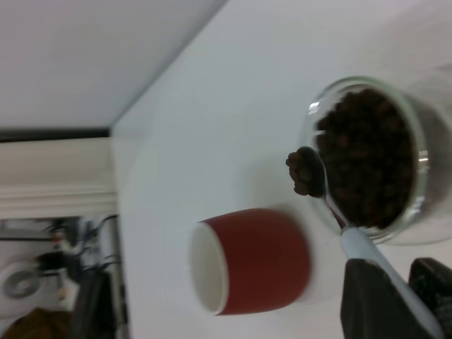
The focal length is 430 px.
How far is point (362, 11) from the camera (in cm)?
32.0
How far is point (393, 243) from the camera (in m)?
0.305
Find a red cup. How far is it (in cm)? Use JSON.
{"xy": [250, 263], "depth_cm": 34.7}
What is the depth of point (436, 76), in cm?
27.0
